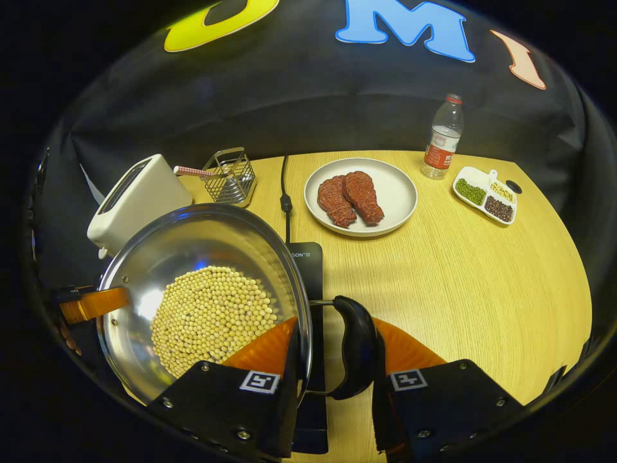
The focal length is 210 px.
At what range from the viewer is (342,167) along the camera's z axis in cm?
43.0

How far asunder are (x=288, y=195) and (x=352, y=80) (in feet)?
1.111

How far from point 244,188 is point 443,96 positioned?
1.781 ft

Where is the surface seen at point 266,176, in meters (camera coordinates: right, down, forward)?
(-0.104, -0.151, 0.479)

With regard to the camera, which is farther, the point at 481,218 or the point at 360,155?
the point at 360,155

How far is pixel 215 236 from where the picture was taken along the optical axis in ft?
0.722

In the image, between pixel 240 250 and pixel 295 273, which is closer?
pixel 295 273

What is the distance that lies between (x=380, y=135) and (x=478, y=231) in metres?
0.360

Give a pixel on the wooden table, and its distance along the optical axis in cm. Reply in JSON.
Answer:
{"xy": [464, 282], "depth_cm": 24.4}

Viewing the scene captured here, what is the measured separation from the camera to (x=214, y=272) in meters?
0.228

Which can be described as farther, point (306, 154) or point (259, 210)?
point (306, 154)

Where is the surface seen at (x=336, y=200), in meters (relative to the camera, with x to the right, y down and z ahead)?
(0.050, -0.062, 0.365)

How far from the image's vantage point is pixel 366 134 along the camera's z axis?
0.468 metres

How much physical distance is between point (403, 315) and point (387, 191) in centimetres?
26.8

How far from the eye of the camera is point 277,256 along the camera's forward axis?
0.510ft

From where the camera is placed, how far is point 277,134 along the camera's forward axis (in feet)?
1.542

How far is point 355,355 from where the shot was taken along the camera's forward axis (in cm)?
9.3

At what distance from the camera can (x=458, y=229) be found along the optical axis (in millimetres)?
306
